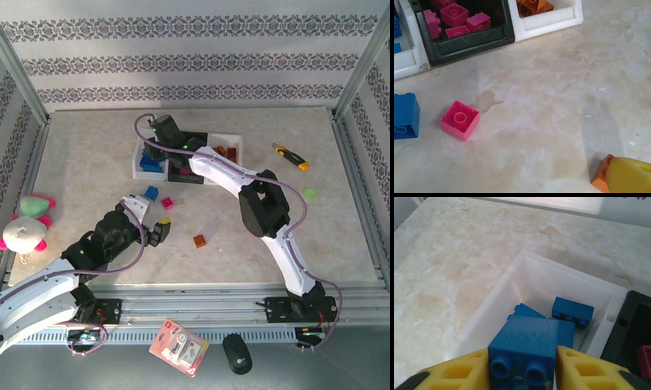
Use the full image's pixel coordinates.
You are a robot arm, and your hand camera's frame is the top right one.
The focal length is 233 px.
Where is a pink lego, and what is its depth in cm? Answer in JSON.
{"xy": [460, 120], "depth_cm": 25.8}
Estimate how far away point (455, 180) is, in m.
0.230
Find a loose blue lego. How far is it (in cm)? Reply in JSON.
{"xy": [400, 116], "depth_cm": 23.9}
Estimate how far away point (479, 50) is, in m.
0.308
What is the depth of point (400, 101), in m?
0.249
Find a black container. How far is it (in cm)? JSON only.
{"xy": [470, 49], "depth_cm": 30.2}
